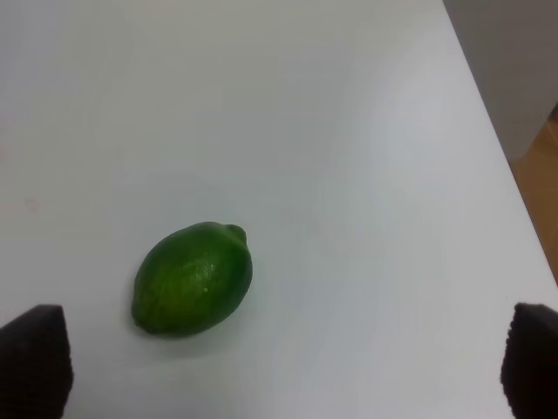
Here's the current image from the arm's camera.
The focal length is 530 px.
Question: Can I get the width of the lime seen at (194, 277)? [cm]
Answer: ~7.6 centimeters

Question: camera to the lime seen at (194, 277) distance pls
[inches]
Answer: ~13.2 inches

